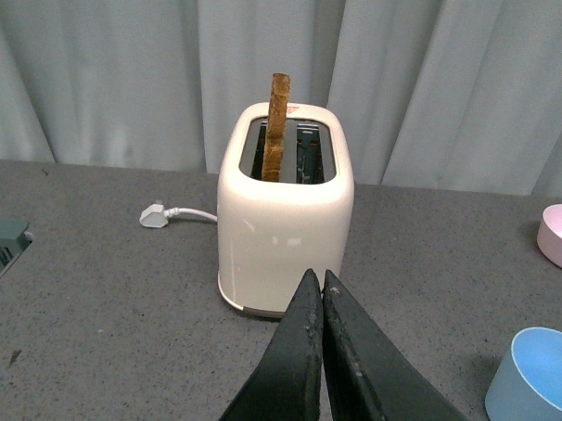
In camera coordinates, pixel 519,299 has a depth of 44.1 cm.
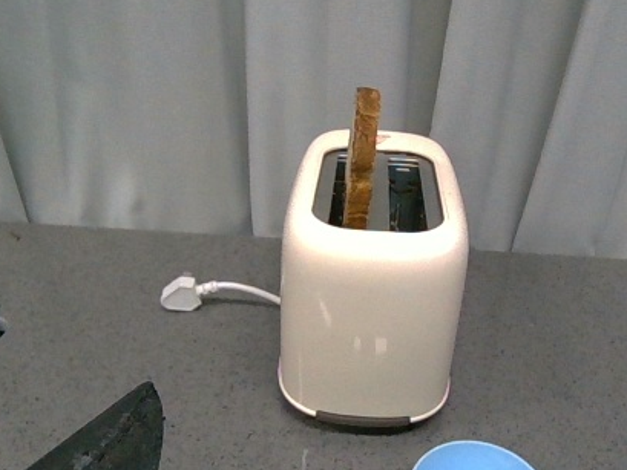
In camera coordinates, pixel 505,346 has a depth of 54.6 cm.
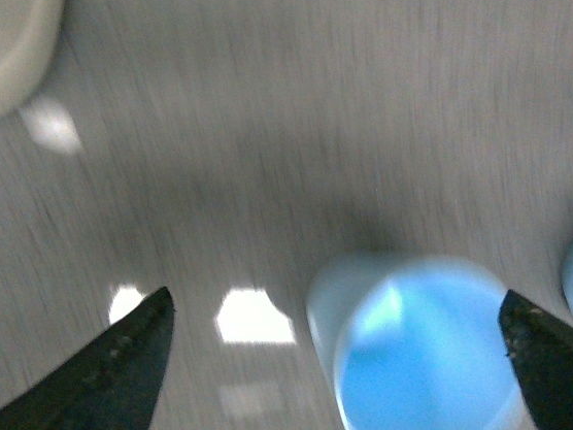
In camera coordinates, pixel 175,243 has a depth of 21.4 cm.
